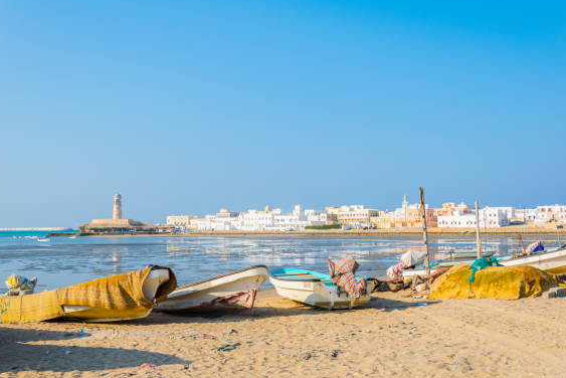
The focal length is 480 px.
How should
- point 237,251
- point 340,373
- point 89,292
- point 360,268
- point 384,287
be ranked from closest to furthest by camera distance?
1. point 340,373
2. point 89,292
3. point 384,287
4. point 360,268
5. point 237,251

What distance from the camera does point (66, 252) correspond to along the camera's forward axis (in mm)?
44494

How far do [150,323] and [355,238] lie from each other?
68354mm

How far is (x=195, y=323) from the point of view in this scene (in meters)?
10.4

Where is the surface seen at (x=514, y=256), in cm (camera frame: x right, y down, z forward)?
(872, 256, 1807)

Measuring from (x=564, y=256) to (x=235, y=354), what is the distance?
1347 centimetres

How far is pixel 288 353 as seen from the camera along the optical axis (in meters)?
7.42

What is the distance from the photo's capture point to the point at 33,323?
33.4ft

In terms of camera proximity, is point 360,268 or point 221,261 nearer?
point 360,268

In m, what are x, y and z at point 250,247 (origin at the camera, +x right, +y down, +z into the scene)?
(-3.44, 6.30, 51.29)

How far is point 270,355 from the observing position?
24.0 feet

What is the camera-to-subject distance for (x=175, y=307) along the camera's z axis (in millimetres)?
11467

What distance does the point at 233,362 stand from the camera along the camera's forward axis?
6.91 meters

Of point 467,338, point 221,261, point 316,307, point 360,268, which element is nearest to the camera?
point 467,338

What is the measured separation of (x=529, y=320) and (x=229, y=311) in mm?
6484

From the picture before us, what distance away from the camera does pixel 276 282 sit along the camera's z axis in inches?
506

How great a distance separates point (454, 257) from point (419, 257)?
6646 millimetres

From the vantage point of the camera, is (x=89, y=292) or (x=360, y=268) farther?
(x=360, y=268)

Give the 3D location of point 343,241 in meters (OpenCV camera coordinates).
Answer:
(8.11, 7.12, 64.52)

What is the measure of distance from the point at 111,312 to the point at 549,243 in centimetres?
4348

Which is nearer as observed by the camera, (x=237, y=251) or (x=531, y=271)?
(x=531, y=271)

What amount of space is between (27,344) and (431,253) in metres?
31.1

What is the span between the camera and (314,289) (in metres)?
11.7
